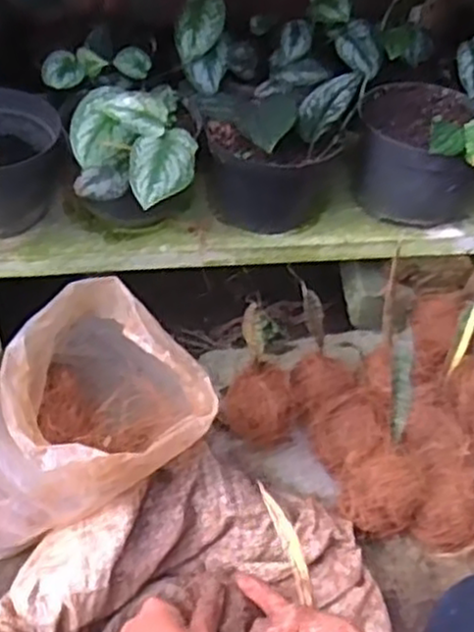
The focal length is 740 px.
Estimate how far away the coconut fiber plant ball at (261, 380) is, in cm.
90.4
